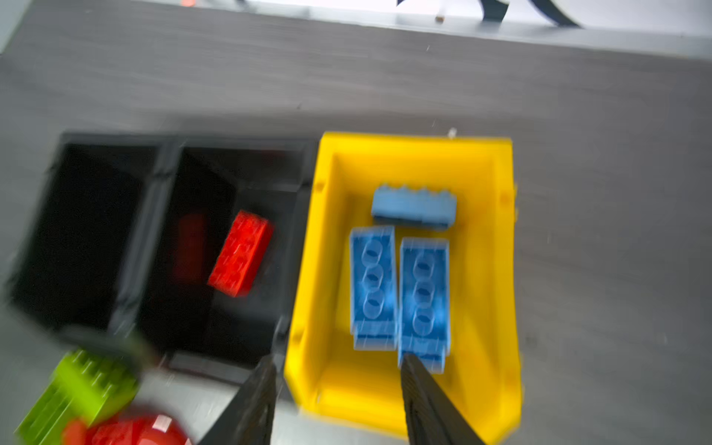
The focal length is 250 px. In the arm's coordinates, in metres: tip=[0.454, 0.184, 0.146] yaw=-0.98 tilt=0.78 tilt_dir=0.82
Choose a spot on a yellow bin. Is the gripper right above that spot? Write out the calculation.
Yellow bin: at (497, 270)
Spot straight below the gripper: (365, 337)
Gap right in the image ≈ 0.079 m
Gap up in the image ≈ 0.036 m
Image right, in the arm's axes = (cos(yaw), sin(yaw)) = (cos(-0.98), sin(-0.98)) = (0.557, -0.830)
Image up, in the arm's axes = (-sin(yaw), cos(yaw)) = (0.830, 0.557)
Move = gap right × image right + gap up × image up = 0.079 × (0.557, -0.830) + 0.036 × (0.830, 0.557) = (0.074, -0.046) m
New position = tip + move = (0.454, 0.184) + (0.074, -0.046) = (0.528, 0.138) m
Distance to move = √(0.074² + (-0.046)²) = 0.087 m
Lined up (within 0.02 m)? 0.087 ≥ 0.02, so no
